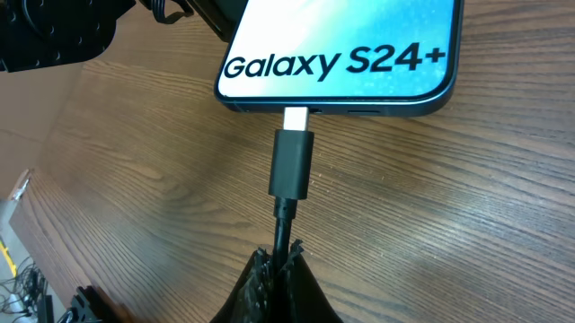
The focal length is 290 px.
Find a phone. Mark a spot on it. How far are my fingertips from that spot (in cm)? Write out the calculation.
Where the fingertips would meet: at (284, 267), depth ≈ 9.5 cm
Phone: at (334, 56), depth ≈ 8.7 cm
Ahead = object depth - fingertip depth = 8.7 - 9.5 = -0.8 cm
Right of the fingertips ≈ 1.5 cm
Down from the fingertips ≈ -6.6 cm
Total distance = √(ahead² + right² + down²) = √((-0.8)² + 1.5² + (-6.6)²) = 6.8 cm
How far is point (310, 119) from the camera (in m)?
0.337
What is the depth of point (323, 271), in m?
0.281
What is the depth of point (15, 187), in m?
0.715
